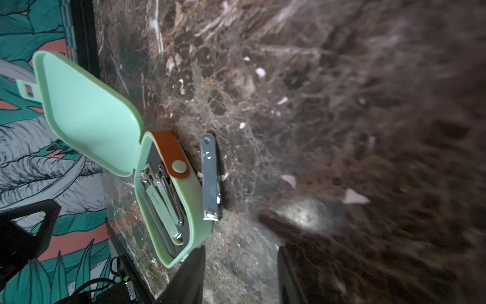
Operator: From the jaws, how far left or right is the loose clipper at pixel x=209, y=178?
(a) 23 mm to the right
(b) 23 mm to the left
Robot: b
Operator: Would the hand remain short of the loose clipper at pixel x=209, y=178 following a 27 mm forward move along its axis?
(a) Yes
(b) No
Robot: a
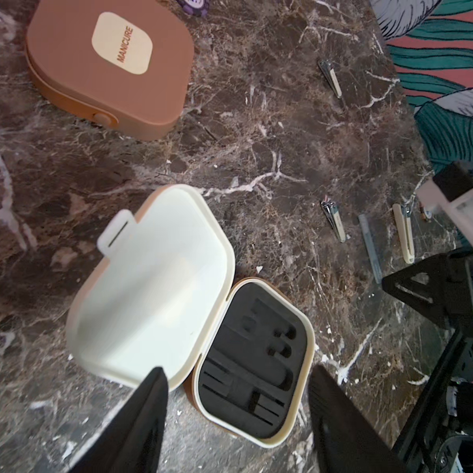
Operator: From the jaws, how far left or right is the cream case at pixel x=151, y=287?
(a) 50 mm to the right
(b) 50 mm to the left
Robot: b
Operator: Would the hand remain short of the closed brown case at pixel x=110, y=61 following a 100 mm forward move along its axis?
(a) Yes
(b) No
Robot: a
